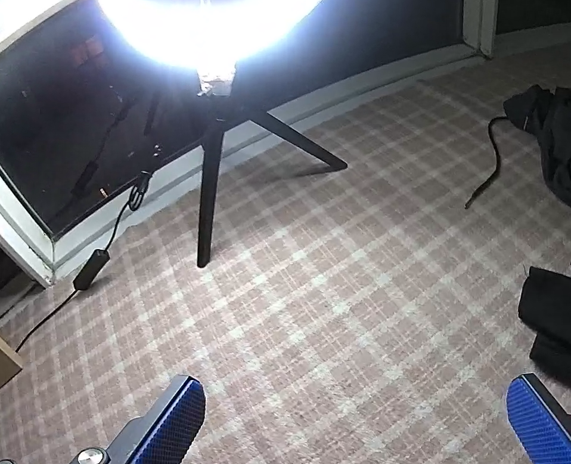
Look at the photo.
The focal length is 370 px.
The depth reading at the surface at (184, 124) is 0.515 metres.
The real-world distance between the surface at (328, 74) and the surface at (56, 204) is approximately 0.471 metres.
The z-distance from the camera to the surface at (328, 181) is 0.446 metres.
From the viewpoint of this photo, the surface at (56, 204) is 0.478 metres away.
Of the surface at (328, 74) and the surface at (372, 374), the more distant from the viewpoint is the surface at (328, 74).
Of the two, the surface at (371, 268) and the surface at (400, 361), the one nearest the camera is the surface at (400, 361).
